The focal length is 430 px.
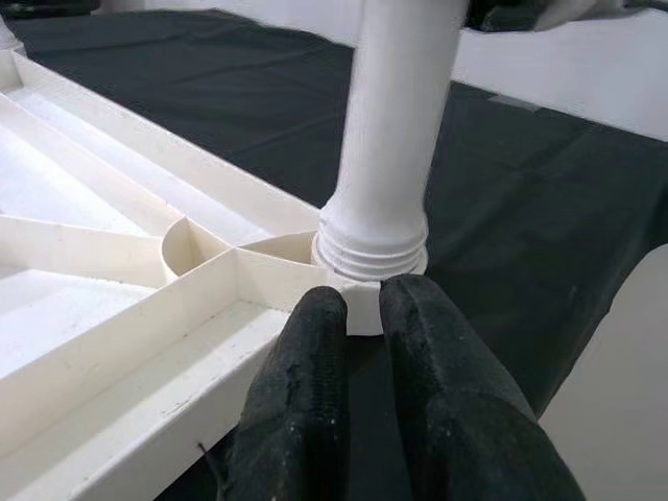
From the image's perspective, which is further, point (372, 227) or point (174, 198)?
point (174, 198)

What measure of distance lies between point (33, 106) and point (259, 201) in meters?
0.300

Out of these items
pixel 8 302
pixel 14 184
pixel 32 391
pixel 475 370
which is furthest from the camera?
pixel 14 184

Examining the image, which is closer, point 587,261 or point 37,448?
point 37,448

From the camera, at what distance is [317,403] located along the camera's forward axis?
0.062 metres

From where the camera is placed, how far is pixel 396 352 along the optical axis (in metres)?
0.079

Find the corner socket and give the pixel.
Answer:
[362,309]

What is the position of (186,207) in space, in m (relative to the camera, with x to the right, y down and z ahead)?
(-0.109, -0.030, 0.295)

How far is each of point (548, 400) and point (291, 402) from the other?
0.684 ft

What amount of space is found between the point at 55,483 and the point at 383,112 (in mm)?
184

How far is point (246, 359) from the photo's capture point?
170 mm

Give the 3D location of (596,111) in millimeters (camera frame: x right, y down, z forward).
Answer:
(331, -181, 549)

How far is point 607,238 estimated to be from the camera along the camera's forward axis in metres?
0.345

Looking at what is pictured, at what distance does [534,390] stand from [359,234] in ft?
0.410

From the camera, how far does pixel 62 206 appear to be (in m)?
0.293

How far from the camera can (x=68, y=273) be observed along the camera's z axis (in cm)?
24.4

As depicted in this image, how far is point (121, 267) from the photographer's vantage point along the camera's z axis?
23.7 centimetres

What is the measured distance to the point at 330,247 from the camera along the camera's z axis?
211 millimetres
